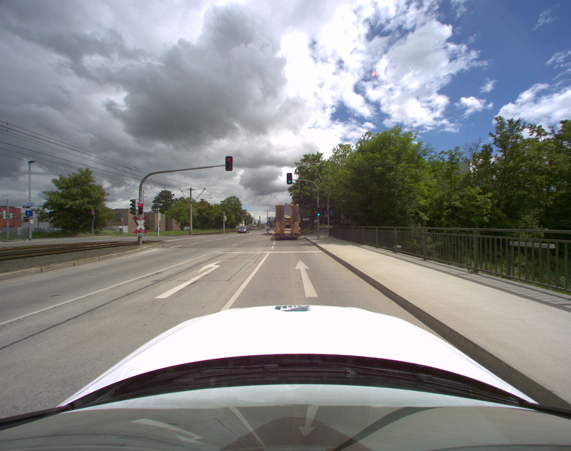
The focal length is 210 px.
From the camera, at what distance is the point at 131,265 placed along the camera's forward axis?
28.4 ft

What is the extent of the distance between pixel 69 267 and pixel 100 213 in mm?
29734

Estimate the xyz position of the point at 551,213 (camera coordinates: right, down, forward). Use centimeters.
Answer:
(2409, -96, 1968)

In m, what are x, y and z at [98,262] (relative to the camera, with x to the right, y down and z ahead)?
(-8.47, 1.68, 9.48)

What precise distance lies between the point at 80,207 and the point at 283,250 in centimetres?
3187

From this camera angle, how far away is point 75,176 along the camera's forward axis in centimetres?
2879

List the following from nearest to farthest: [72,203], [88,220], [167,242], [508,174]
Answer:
[167,242]
[508,174]
[72,203]
[88,220]

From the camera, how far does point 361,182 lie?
15.8 m

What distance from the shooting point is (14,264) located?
8074 millimetres

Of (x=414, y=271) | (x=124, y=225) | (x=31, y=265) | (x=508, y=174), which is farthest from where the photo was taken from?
(x=124, y=225)

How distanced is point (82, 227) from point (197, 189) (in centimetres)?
1609

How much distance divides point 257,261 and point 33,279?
6952 mm

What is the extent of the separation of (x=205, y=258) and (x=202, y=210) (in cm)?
4894

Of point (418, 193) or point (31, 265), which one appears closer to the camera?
point (31, 265)

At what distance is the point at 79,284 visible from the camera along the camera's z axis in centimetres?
584

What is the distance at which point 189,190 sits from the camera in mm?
33195

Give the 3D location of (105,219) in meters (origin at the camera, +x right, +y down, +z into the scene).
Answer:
(-26.46, -0.68, 30.69)

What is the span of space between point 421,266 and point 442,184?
2135 centimetres

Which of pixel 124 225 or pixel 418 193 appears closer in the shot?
pixel 418 193

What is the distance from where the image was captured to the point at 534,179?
1680 cm

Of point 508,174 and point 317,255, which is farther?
point 508,174

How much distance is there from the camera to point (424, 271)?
6.03 meters

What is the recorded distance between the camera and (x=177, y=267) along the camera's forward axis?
26.5 feet
